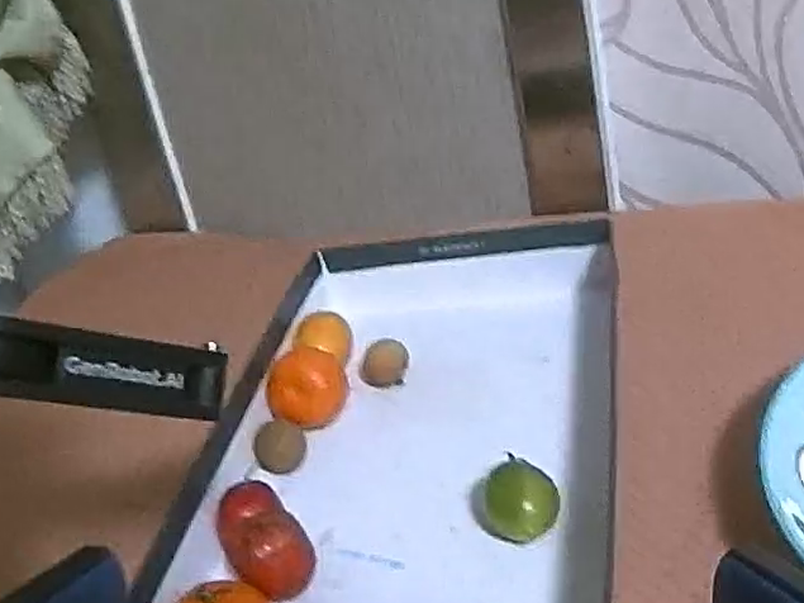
Question: Is the green fruit located at (522, 506) less broad than 16mm?
Answer: No

Question: To reach the box located at (508, 322), which vertical direction in the picture must the green fruit located at (522, 506) travel?
Answer: Up

